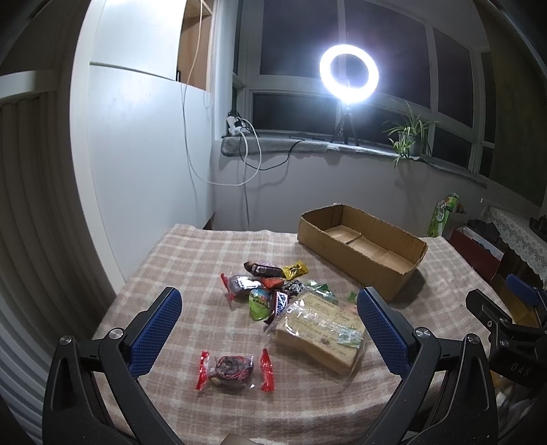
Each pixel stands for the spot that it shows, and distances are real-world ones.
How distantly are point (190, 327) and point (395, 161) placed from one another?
88.5 centimetres

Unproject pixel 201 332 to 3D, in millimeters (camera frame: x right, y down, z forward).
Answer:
(-95, 144, 253)

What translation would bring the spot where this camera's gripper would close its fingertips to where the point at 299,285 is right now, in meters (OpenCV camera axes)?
(0.049, 0.062, 0.211)

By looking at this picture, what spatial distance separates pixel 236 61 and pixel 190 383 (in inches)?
65.59

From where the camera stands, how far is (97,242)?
0.247 m

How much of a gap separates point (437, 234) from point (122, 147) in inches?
49.82

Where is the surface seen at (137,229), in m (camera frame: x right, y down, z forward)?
(-0.273, 0.005, 0.373)

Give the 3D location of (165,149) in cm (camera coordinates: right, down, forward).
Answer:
(-25.9, -19.3, 45.0)

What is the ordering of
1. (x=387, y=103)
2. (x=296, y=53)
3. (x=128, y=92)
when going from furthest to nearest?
(x=387, y=103) > (x=296, y=53) > (x=128, y=92)

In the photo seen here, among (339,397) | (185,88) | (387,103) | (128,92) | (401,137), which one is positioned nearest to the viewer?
(339,397)

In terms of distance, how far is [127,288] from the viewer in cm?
30.4

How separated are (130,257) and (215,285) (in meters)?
0.188

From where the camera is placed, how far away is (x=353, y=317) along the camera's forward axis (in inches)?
9.23

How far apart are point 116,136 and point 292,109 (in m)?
1.411

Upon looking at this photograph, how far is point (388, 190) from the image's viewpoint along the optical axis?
32.99 inches

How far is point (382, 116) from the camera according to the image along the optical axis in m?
1.325

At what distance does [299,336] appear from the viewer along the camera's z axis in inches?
8.56

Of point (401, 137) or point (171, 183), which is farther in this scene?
point (401, 137)

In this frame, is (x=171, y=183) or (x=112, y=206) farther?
(x=171, y=183)

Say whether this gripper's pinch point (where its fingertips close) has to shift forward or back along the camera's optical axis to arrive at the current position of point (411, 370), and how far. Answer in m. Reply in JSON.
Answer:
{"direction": "back", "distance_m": 0.087}

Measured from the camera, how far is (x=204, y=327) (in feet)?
0.858

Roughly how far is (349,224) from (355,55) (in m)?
0.760

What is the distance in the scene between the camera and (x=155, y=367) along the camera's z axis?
0.624 ft

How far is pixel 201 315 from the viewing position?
279 mm

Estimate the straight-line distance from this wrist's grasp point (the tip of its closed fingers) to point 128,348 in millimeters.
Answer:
92

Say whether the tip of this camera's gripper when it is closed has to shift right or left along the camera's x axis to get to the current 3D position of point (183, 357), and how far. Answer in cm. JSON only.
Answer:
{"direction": "left", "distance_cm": 10.9}
